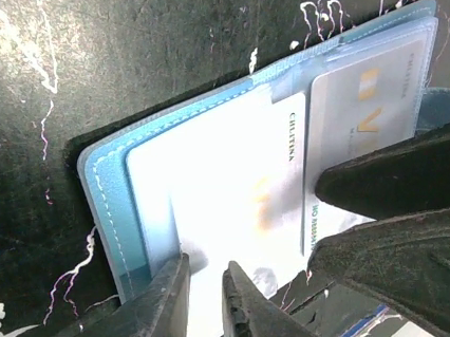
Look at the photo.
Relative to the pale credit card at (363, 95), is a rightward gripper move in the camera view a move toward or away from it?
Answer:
toward
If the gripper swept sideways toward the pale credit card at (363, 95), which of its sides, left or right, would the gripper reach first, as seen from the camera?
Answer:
left
